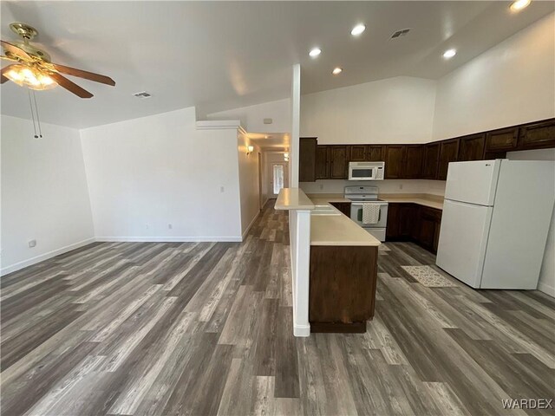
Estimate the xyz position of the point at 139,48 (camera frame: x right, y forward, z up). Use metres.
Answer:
(-1.46, 2.32, 1.68)

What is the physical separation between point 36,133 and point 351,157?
592 centimetres

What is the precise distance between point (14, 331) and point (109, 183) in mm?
3266

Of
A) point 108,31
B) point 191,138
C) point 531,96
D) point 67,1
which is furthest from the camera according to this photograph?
point 191,138

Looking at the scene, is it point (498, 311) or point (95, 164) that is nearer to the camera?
point (498, 311)

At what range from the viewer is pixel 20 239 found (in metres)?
3.58

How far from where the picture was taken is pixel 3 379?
1698mm

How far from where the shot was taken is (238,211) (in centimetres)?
477

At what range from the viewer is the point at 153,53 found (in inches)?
95.7

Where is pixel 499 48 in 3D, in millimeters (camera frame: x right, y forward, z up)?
(3334, 3293, 2385)

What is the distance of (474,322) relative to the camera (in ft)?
7.45

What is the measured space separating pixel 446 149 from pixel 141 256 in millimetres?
6089

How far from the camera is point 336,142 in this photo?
502 centimetres

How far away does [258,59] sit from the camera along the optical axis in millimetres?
2934

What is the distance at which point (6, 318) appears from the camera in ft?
7.88

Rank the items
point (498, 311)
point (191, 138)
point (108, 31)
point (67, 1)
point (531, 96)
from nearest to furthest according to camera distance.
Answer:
point (67, 1) < point (108, 31) < point (498, 311) < point (531, 96) < point (191, 138)

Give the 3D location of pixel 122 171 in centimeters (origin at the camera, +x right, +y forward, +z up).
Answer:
(-332, 471, 79)

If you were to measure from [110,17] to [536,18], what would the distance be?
4.81 meters

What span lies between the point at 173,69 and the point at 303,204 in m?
2.54

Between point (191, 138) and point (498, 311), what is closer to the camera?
point (498, 311)

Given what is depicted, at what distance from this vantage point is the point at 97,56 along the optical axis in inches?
92.9

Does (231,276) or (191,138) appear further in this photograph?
(191,138)

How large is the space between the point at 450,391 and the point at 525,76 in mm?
3995
